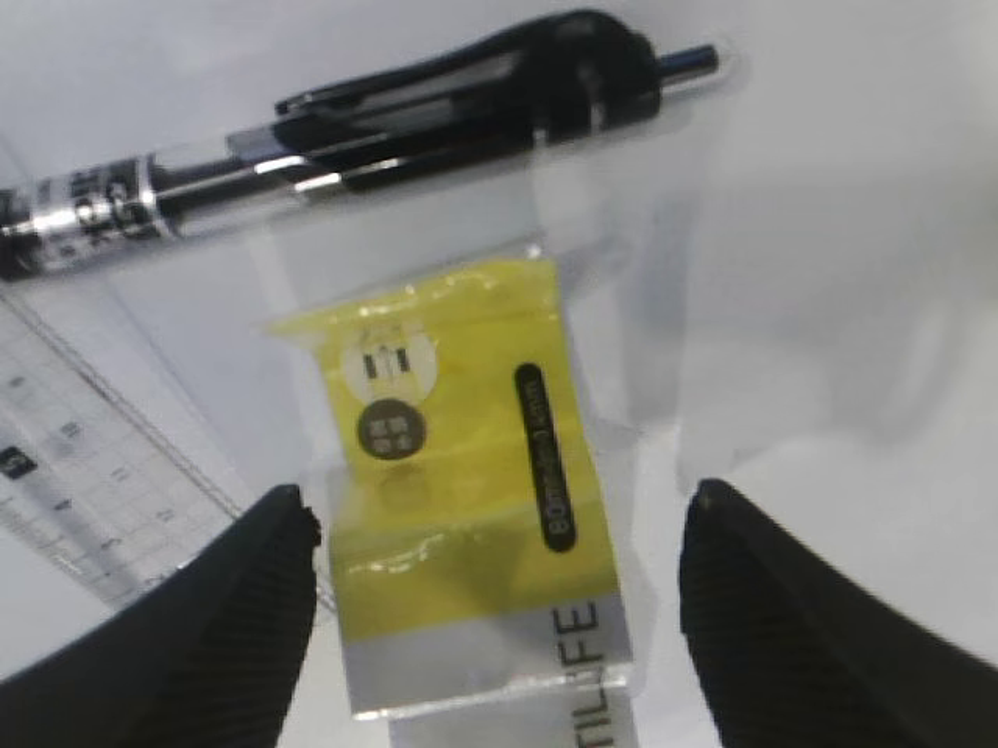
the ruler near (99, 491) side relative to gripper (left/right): Left.
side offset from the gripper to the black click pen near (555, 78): Right: 0.8 centimetres.
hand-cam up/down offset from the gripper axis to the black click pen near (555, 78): Up: 6.4 centimetres.
